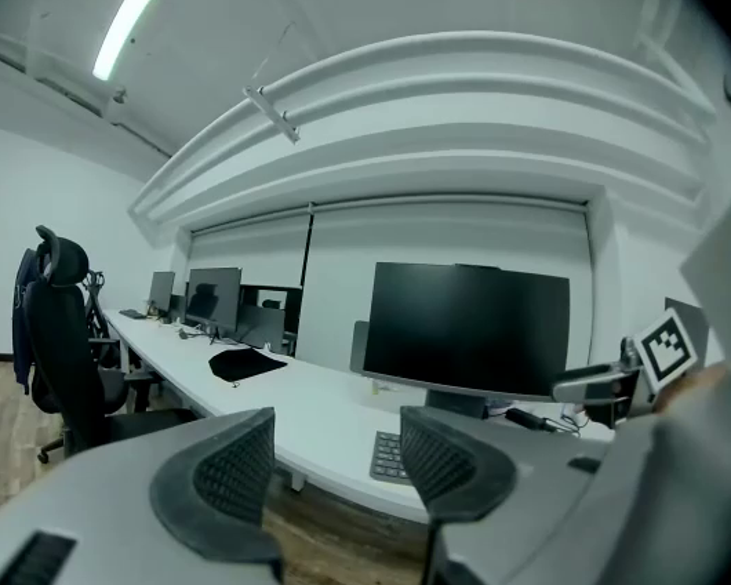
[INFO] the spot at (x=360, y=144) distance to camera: 1.1 m.
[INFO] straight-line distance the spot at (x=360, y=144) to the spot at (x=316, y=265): 0.8 m.
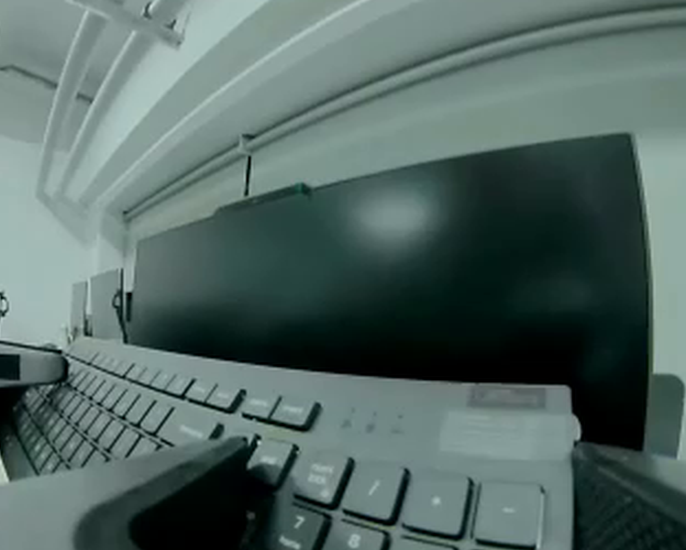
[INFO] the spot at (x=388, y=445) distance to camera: 0.1 m.
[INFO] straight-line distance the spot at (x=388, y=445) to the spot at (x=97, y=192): 3.3 m.
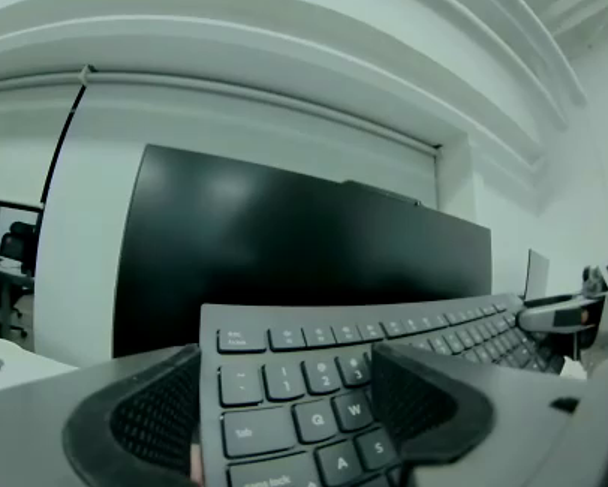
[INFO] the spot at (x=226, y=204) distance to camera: 0.2 m.
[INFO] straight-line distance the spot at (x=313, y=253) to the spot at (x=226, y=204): 0.1 m.
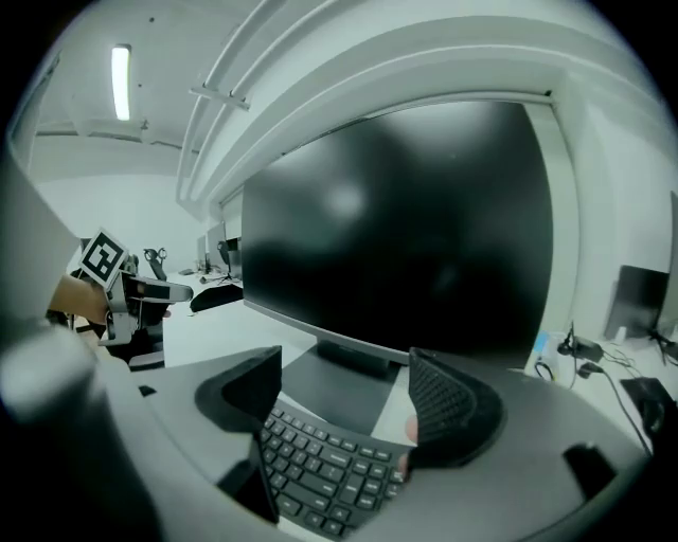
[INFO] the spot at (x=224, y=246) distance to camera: 1.0 m.
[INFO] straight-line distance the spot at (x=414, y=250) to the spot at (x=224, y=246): 1.2 m.
